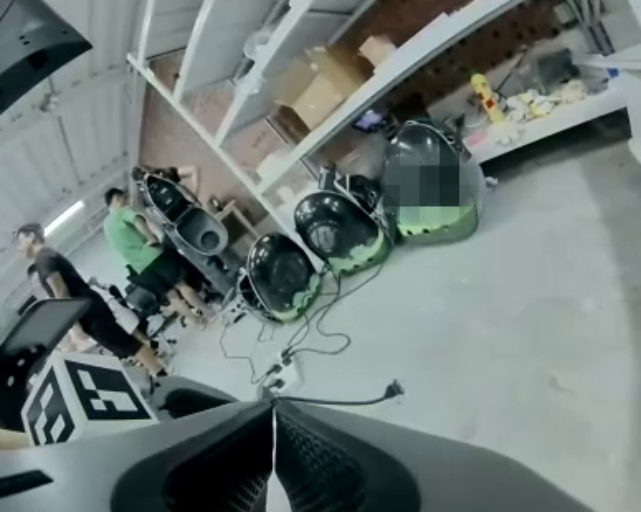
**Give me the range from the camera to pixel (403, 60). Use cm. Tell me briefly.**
From the lens, pixel (403, 60) is about 75.9 centimetres away.

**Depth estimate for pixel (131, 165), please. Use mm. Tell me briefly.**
The camera is separated from pixel (131, 165) by 3280 millimetres.

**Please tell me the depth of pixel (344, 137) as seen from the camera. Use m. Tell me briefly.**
Pixel (344, 137) sits 1.754 metres from the camera.

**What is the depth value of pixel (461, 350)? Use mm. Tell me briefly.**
In this image, the depth of pixel (461, 350) is roughly 508 millimetres.

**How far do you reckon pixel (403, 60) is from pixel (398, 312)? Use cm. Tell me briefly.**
The distance of pixel (403, 60) from pixel (398, 312) is about 86.1 centimetres.

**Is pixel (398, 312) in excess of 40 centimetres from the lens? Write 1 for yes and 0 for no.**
1

